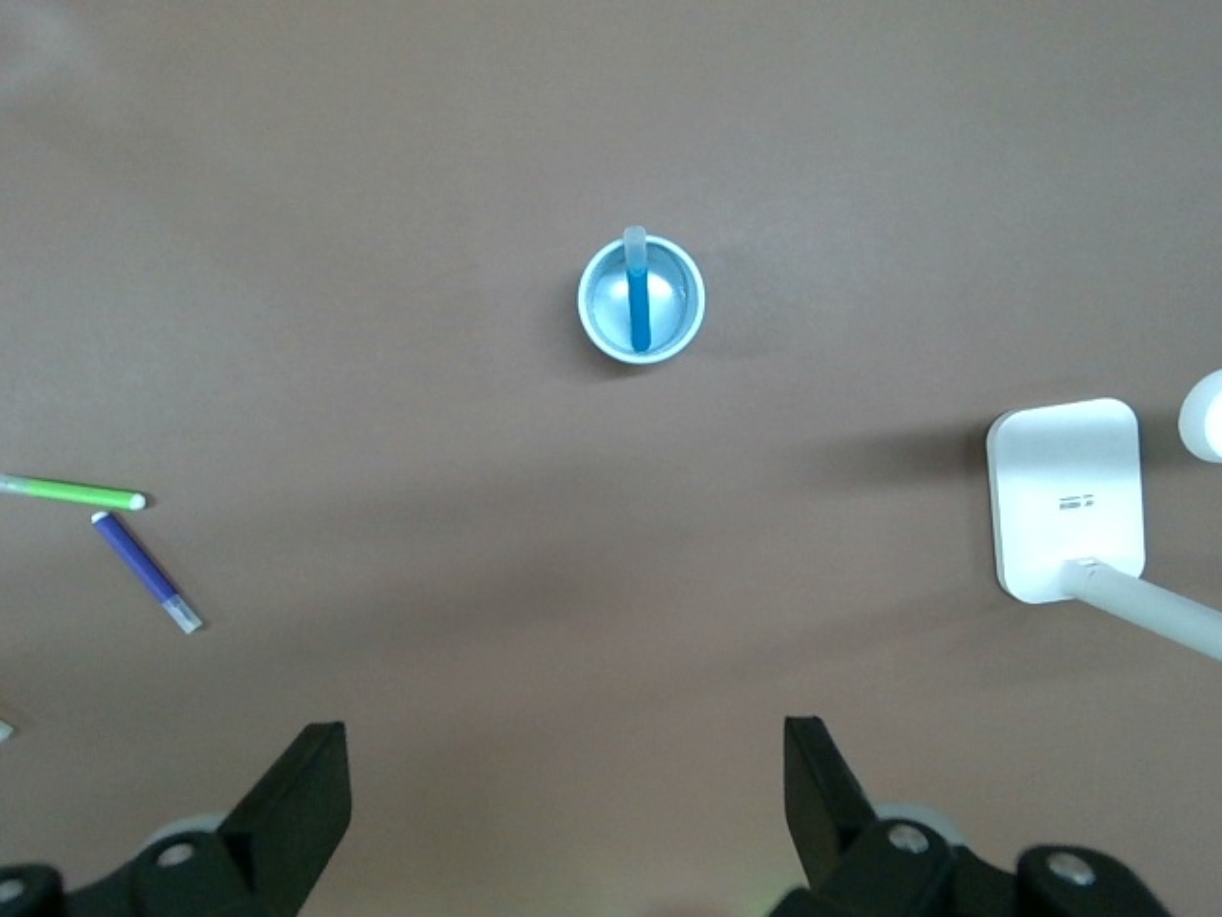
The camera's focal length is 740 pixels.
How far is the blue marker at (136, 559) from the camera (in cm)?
64.8
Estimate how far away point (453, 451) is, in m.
0.646
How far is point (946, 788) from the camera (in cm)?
67.8
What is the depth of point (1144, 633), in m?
0.651
